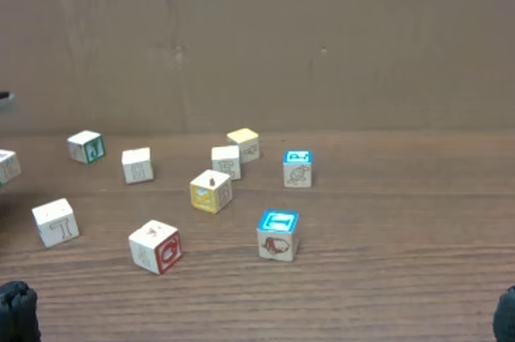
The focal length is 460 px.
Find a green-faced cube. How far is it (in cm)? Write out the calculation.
Pixel: (85, 143)
Opposite edges: (68, 146), (103, 146)
Span in pixels = 103 - 68 = 35 px
Real span ≈ 4.2 cm
Distance from the camera = focal length * real span / span in pixels = 460 * 4.2 / 35 = 55.2 cm
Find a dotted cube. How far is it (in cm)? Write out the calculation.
Pixel: (57, 225)
Opposite edges: (49, 204), (62, 240)
Span in pixels = sqrt((62 - 49)^2 + (240 - 204)^2) = 38 px
Real span ≈ 3.6 cm
Distance from the camera = focal length * real span / span in pixels = 460 * 3.6 / 38 = 43.6 cm
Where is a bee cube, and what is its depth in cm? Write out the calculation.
Pixel: (276, 235)
Opposite edges: (278, 211), (278, 259)
Span in pixels = 259 - 211 = 48 px
Real span ≈ 4.1 cm
Distance from the camera = focal length * real span / span in pixels = 460 * 4.1 / 48 = 39.3 cm
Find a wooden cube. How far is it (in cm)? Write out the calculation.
Pixel: (154, 242)
Opposite edges: (136, 263), (175, 229)
Span in pixels = sqrt((175 - 136)^2 + (263 - 229)^2) = 52 px
Real span ≈ 4.5 cm
Distance from the camera = focal length * real span / span in pixels = 460 * 4.5 / 52 = 39.8 cm
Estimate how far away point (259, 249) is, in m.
0.395
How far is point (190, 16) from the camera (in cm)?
58.8
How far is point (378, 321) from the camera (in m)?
0.326
